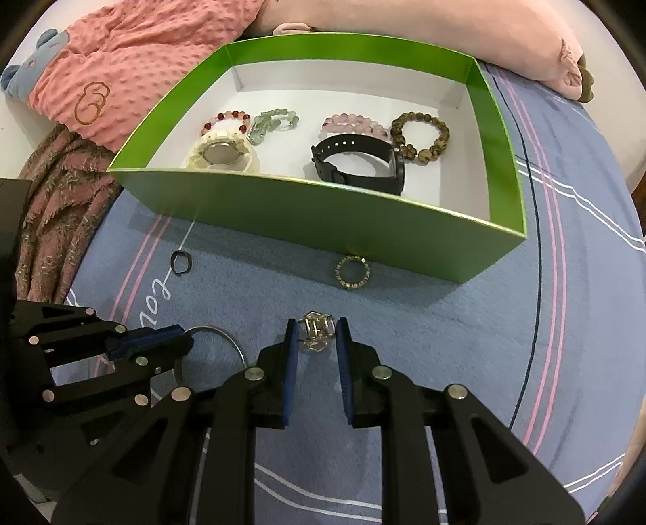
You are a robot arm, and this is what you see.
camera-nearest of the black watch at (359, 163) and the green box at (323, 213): the green box
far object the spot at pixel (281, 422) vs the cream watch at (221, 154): the cream watch at (221, 154)
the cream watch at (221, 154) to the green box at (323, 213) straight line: 127 mm
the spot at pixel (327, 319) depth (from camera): 126 mm
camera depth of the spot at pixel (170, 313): 167 mm
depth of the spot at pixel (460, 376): 130 mm
